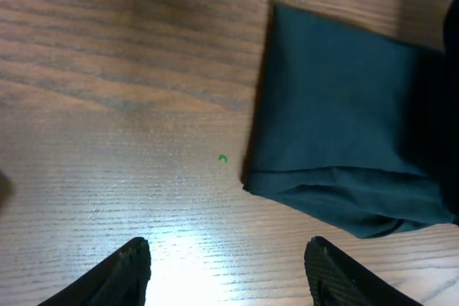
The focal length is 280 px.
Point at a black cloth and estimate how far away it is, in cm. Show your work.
Pixel: (350, 160)
Opposite edges: (352, 234), (407, 44)
Size in the image = √((407 - 352)² + (234 - 44)²) = 198 px
Actual size ≈ 19.1 cm
Distance from the camera = focal length · actual size / size in the image = 280 · 19.1 / 198 = 27.0 cm
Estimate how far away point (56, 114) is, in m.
0.191
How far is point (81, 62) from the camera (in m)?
0.192
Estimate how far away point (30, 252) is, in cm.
19.8
